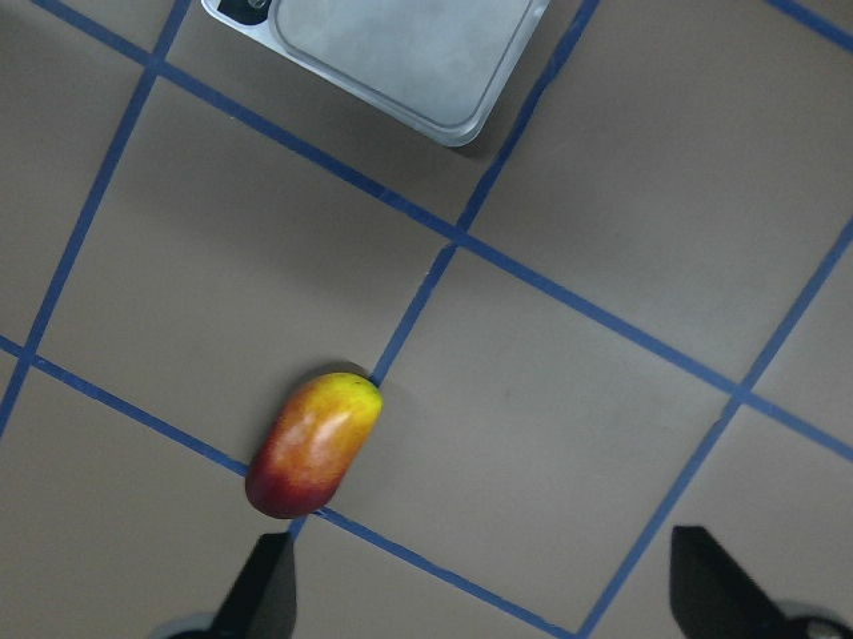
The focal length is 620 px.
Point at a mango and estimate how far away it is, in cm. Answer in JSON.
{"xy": [324, 422], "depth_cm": 41.1}
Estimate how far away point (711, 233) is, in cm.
43.2
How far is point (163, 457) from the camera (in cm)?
47.5
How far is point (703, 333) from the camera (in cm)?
44.4
